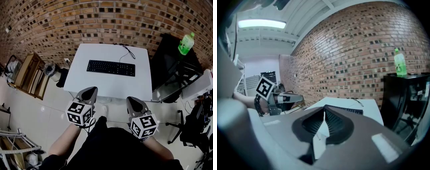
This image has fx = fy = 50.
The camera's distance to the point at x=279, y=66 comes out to 13.5 feet.
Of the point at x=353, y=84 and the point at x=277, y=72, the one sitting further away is the point at x=277, y=72.
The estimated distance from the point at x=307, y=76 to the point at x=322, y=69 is 1.7 feet.
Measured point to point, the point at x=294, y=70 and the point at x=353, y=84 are 6.7 feet apart.
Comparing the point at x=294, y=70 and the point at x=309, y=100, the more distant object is the point at x=294, y=70.
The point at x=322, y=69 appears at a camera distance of 3.0 feet.
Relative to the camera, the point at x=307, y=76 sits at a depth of 4.1 feet.
